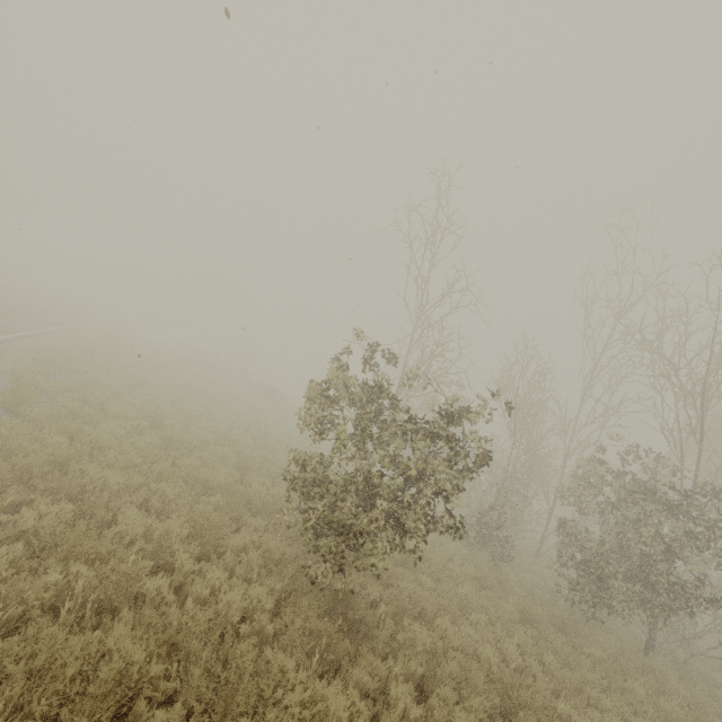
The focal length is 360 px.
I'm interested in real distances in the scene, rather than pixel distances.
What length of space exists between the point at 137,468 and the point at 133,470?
0.09 meters

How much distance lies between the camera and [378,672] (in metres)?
5.02

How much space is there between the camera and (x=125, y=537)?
18.7 feet

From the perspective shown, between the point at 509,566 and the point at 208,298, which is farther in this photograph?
the point at 208,298

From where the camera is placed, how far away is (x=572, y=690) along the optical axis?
6777 mm

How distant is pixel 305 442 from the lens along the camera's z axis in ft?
65.5

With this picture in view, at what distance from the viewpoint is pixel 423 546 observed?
11.5 meters

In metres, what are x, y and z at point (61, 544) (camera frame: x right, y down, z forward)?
(-4.08, 2.50, 4.92)

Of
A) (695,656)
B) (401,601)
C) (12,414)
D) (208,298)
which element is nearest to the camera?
(401,601)

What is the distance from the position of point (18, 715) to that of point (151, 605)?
1.78 meters

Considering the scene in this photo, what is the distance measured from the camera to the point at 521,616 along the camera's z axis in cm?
942

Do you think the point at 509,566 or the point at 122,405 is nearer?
the point at 122,405

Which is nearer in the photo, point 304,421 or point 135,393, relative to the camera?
point 304,421

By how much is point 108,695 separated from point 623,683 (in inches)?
391

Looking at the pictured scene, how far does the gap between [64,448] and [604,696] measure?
11.2 m

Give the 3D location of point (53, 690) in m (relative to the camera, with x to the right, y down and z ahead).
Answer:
(-2.73, 2.93, 3.21)

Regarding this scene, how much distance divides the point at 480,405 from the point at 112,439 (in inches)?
327

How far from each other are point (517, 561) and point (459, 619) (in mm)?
8331

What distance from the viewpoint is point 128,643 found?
347 cm

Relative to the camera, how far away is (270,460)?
1254 centimetres

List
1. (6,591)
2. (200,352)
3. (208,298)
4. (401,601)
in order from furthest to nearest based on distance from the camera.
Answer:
1. (208,298)
2. (200,352)
3. (401,601)
4. (6,591)
